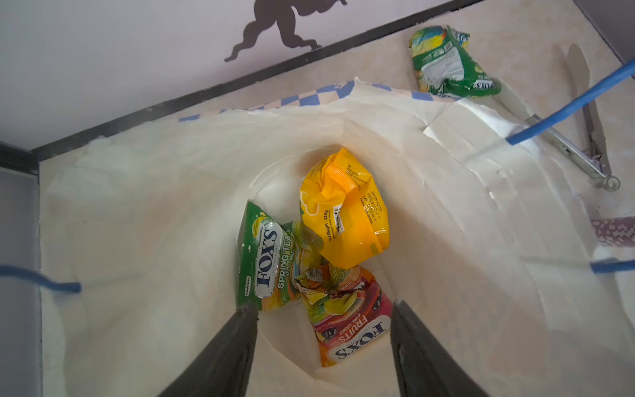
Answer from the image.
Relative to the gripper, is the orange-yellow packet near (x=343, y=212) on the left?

no

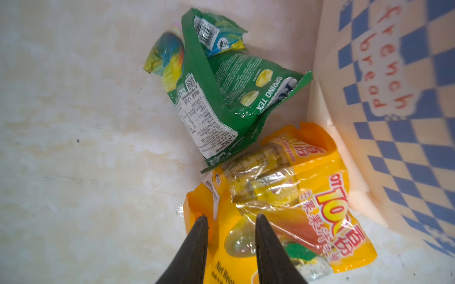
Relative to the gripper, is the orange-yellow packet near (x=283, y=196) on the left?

no

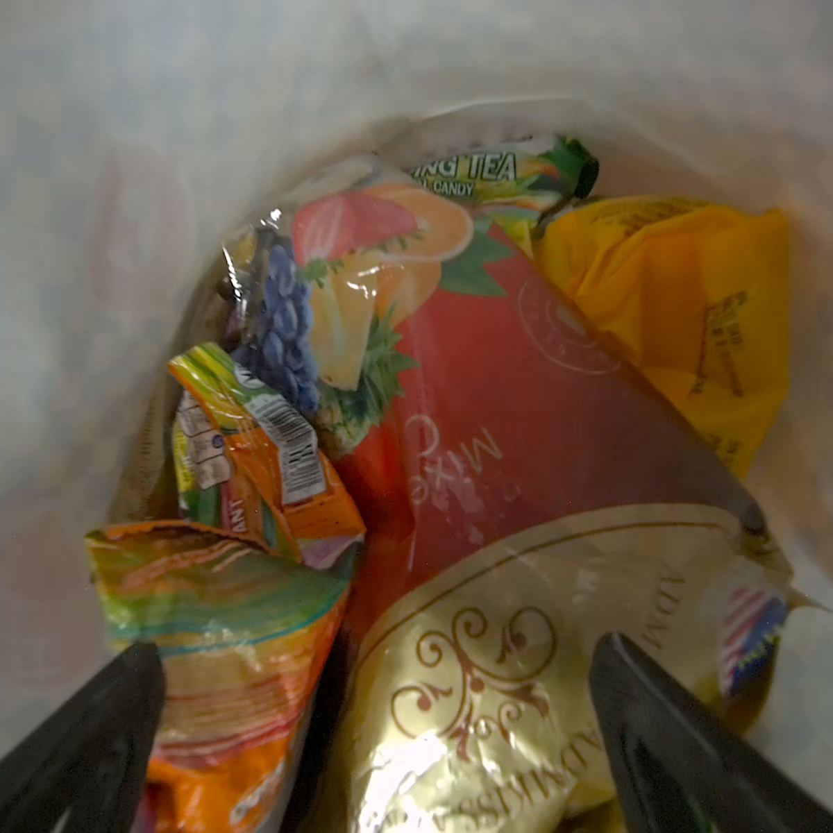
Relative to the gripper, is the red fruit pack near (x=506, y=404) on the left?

no

